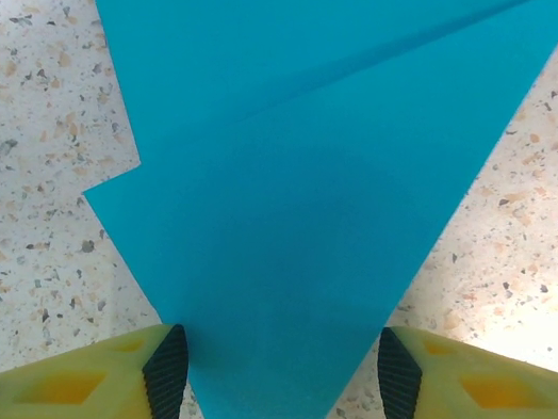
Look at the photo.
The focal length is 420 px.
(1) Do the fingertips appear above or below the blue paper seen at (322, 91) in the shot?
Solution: below
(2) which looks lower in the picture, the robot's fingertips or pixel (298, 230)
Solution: the robot's fingertips
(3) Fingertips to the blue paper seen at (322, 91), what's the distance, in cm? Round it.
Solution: 6
